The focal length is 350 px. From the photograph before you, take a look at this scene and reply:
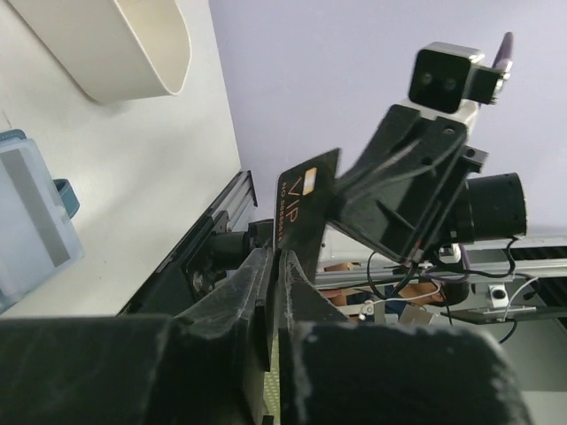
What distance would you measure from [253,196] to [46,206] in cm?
61.1

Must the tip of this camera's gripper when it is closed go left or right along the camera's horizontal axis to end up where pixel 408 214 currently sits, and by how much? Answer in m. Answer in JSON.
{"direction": "right", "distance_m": 0.085}

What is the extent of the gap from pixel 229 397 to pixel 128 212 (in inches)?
13.61

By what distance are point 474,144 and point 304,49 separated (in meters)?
0.411

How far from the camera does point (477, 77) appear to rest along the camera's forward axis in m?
0.243

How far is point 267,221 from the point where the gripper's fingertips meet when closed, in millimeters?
382

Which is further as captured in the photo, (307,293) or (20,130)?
(20,130)

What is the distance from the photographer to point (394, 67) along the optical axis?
692 mm

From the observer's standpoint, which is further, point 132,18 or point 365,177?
point 132,18

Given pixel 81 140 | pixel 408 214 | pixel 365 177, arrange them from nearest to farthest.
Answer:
pixel 365 177
pixel 408 214
pixel 81 140

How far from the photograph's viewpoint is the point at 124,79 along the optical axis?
0.295 metres

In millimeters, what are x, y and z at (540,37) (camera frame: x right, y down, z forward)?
(471, -331, 637)

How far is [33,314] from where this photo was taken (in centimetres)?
24.8

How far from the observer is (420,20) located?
0.651 meters

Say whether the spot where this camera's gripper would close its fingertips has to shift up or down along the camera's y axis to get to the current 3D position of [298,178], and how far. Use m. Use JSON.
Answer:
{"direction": "up", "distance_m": 0.032}

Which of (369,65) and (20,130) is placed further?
(369,65)

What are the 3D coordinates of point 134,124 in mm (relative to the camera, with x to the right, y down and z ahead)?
(-172, -103, 386)

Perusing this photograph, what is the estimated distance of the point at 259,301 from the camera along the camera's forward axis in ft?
0.288

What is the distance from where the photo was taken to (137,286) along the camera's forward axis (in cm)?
37.3

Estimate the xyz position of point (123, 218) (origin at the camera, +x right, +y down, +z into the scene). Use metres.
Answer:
(-0.170, 0.002, 0.358)

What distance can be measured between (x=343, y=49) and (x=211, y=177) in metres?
0.372

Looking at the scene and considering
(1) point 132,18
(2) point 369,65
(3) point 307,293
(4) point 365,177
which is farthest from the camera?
(2) point 369,65

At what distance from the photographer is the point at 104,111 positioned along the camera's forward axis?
13.33 inches

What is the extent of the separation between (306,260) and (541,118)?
761 mm

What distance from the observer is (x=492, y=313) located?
0.736 m

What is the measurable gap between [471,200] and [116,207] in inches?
12.99

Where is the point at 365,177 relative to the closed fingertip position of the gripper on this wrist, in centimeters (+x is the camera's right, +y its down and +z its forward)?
(4.9, -3.8, 4.7)
